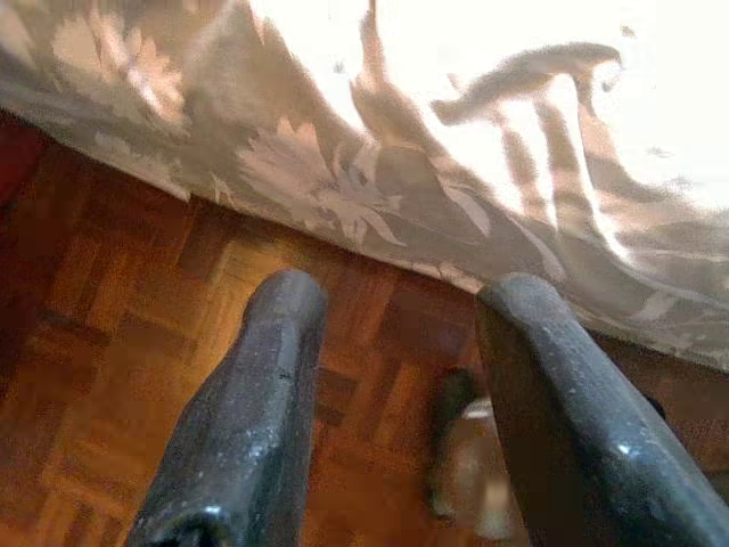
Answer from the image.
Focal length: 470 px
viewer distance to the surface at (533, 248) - 31 centimeters.
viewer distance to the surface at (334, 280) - 71 centimeters.
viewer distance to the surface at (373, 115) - 28 centimeters.
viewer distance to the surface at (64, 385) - 73 centimeters.
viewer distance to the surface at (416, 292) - 70 centimeters.
